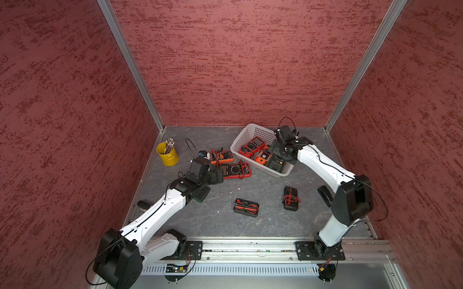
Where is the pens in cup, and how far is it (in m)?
(170, 142), 0.912 m
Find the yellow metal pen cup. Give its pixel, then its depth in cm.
(171, 159), 97.2 cm
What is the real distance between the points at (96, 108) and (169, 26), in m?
0.471
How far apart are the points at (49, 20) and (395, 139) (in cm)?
130.0
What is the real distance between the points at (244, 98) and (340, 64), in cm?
54.6
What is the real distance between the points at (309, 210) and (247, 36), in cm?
89.6
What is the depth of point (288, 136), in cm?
69.5
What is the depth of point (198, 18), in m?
0.756
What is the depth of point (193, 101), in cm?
110.1
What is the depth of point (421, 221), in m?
0.636
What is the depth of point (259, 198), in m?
0.912
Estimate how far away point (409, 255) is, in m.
0.681
